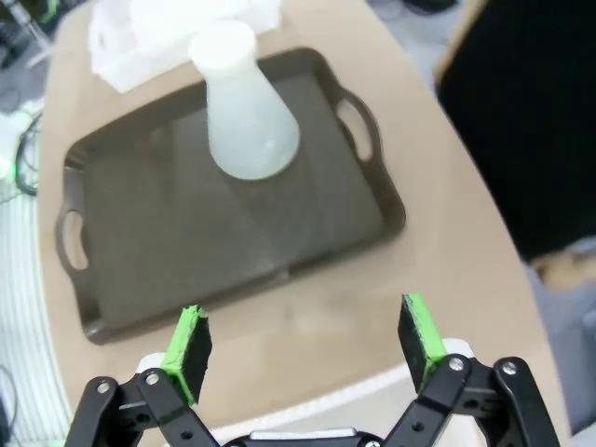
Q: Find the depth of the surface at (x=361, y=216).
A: 36.4 cm.
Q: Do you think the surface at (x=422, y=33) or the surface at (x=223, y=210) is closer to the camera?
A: The surface at (x=223, y=210).
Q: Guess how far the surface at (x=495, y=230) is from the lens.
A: 35.1 cm.
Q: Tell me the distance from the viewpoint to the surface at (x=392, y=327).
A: 33.4 cm.
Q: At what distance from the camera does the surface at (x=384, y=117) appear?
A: 40.0 cm.
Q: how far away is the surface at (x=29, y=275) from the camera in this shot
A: 53.9 cm.
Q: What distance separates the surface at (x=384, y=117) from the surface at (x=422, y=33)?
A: 147.4 cm.
